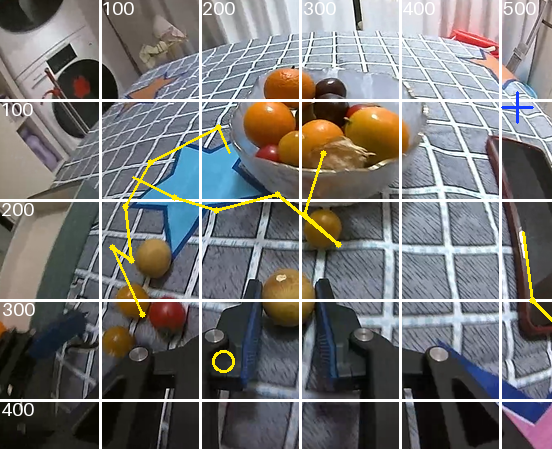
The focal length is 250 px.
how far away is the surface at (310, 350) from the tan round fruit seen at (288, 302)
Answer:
3.3 cm.
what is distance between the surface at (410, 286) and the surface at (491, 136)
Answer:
15.8 cm.
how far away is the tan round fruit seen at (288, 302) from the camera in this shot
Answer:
10.5 cm.
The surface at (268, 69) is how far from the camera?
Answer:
29.6 cm.
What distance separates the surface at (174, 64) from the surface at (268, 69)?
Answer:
29.4 cm.
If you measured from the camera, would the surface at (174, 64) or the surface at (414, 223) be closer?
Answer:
The surface at (414, 223).
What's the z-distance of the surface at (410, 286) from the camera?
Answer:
11.8 cm.
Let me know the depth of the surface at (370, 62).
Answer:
26.1 cm.
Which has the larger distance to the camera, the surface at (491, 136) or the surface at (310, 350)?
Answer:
The surface at (491, 136).
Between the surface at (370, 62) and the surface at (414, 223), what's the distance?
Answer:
24.5 cm.
